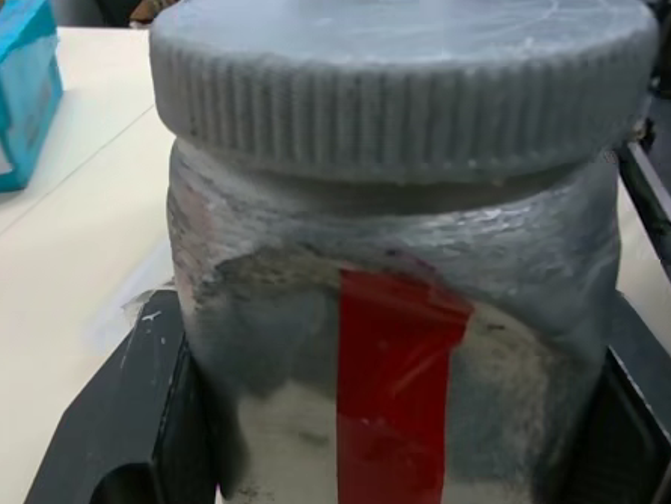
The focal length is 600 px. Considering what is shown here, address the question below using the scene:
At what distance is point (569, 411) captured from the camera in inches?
2.55

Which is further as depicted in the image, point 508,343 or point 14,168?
point 14,168

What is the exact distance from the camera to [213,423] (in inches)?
2.79

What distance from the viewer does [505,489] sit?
0.068 metres

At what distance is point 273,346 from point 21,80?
0.432 metres

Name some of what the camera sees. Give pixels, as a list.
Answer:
- lid (400, 62)

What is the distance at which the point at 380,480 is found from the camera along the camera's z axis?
6.5 centimetres

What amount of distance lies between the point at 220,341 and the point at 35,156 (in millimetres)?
440

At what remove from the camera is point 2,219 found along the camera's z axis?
37.6 cm

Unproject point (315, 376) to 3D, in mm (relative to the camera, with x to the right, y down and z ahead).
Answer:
(-2, 13, 60)

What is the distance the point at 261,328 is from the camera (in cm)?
6.0

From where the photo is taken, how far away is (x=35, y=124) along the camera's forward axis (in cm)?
44.3

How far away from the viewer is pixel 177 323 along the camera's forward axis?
0.071 meters

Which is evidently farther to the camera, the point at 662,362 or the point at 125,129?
the point at 125,129

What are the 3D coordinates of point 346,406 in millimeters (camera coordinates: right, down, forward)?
(1, 16, 61)

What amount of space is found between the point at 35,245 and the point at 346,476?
34.8 cm

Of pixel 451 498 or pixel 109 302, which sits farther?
pixel 109 302
